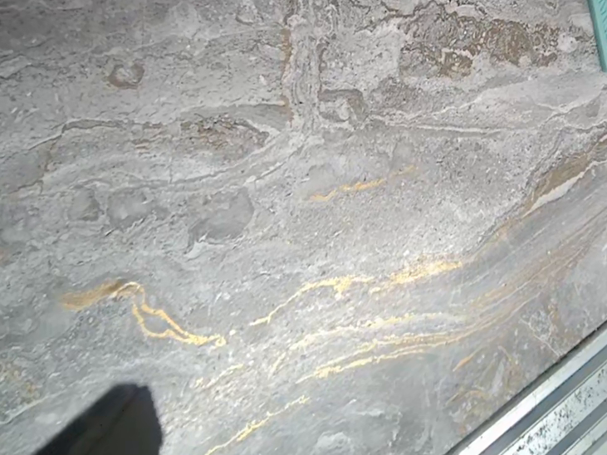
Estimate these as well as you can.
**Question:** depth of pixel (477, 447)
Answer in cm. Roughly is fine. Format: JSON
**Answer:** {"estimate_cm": 35}

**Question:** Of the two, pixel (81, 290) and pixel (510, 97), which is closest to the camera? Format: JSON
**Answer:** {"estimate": "pixel (81, 290)"}

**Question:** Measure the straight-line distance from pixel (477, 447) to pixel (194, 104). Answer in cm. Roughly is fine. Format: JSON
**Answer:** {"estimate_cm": 25}

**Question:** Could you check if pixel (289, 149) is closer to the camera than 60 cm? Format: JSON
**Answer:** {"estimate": true}

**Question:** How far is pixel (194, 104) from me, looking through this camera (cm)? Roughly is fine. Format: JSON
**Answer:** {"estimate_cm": 28}

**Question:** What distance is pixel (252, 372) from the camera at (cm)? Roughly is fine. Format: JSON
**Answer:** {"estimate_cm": 31}

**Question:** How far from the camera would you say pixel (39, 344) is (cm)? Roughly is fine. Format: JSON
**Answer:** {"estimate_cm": 28}

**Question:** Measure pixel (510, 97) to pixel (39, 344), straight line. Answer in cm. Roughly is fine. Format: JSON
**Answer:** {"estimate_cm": 27}

